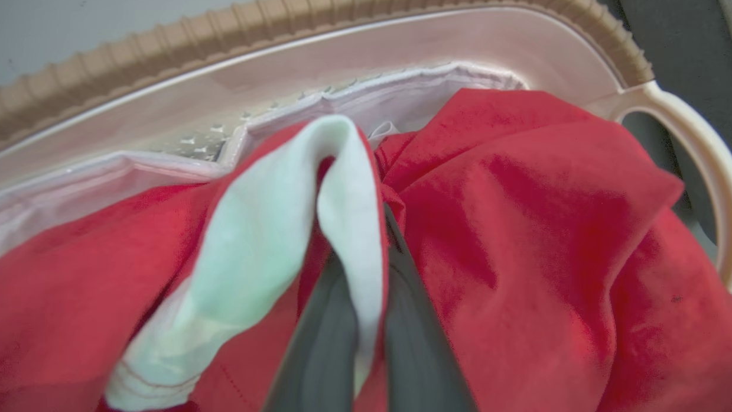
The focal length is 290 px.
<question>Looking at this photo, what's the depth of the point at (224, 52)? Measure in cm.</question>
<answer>8 cm</answer>
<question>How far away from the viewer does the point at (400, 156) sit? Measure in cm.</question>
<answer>14 cm</answer>
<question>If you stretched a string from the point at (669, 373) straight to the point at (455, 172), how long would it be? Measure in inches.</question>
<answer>5 in</answer>
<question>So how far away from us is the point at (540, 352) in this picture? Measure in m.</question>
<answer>0.11 m</answer>
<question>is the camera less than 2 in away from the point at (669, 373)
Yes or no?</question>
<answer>no</answer>
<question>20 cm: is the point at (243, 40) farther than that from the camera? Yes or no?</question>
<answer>no</answer>
